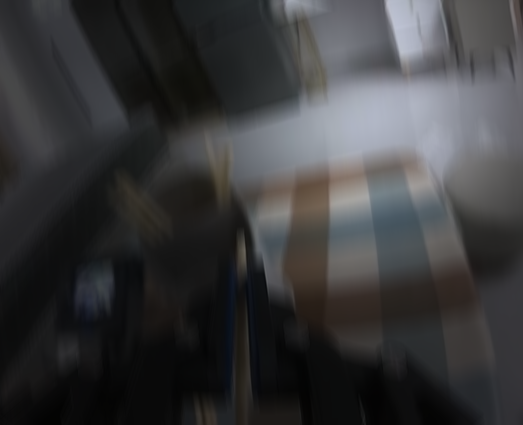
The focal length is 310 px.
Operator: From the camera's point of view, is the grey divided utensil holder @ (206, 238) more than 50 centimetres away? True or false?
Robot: False.
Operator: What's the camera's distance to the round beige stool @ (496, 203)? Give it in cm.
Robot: 52.0 centimetres.
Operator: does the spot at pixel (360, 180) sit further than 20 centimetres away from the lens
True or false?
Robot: True.
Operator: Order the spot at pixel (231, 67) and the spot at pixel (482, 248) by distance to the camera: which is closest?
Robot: The spot at pixel (482, 248).
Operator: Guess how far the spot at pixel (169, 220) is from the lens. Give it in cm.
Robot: 31.5 centimetres.
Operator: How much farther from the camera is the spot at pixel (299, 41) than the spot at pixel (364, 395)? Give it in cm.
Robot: 184.8 centimetres.
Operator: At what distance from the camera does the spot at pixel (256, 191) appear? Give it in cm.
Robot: 58.1 centimetres.
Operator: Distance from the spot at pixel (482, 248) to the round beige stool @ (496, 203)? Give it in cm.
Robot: 10.1 centimetres.
